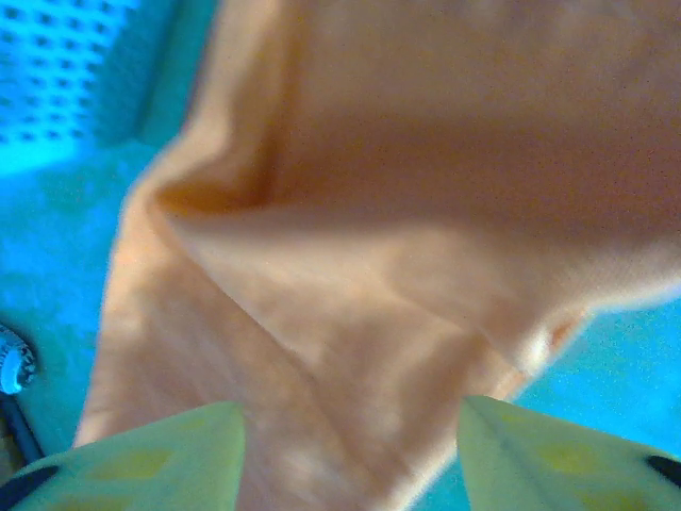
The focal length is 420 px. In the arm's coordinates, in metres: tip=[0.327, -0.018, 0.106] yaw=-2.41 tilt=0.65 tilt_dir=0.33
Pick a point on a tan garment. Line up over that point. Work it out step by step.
Tan garment: pixel (400, 191)
Where the gripper would land: (481, 307)
Offset right in the image ≈ -0.039 m
Offset up in the image ≈ 0.045 m
Image right, in the arm's axes = (cos(yaw), sin(yaw)) = (cos(-2.41), sin(-2.41)) = (-0.744, -0.668)
Image up, in the arm's axes = (-sin(yaw), cos(yaw)) = (0.668, -0.744)
Move = offset right · image right + offset up · image up = -0.039 · (-0.744, -0.668) + 0.045 · (0.668, -0.744) = (0.059, -0.007) m
Target = tip + move = (0.327, -0.018) + (0.059, -0.007) = (0.386, -0.025) m
Distance to move = √(0.059² + (-0.007)²) = 0.059 m
Lined up before the move (within 0.02 m)? 0.059 ≥ 0.02, so no
